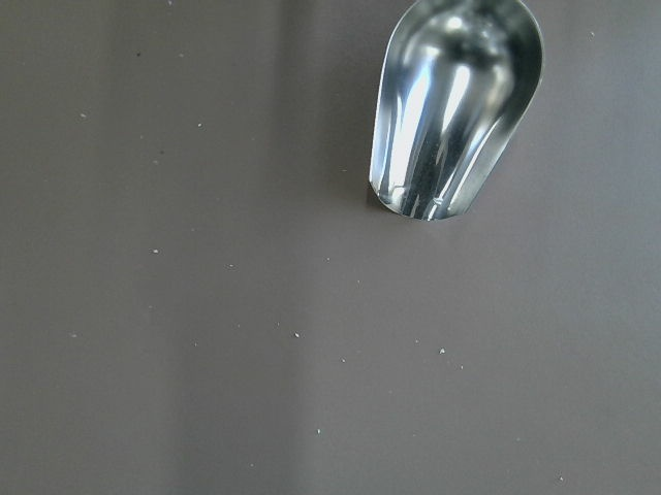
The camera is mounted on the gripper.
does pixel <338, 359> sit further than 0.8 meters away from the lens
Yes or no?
no
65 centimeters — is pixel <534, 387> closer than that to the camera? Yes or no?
yes
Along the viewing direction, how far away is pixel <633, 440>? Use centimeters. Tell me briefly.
The camera is separated from pixel <633, 440> by 32.9 centimeters.
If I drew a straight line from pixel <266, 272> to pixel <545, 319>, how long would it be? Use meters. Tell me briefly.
The Euclidean distance from pixel <266, 272> to pixel <545, 319> measures 0.198 meters.
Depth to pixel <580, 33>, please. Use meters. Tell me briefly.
Seen from the camera, pixel <580, 33> lies at a depth of 0.332 meters.
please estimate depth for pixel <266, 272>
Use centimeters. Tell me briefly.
The z-distance from the camera to pixel <266, 272> is 34.0 centimeters.
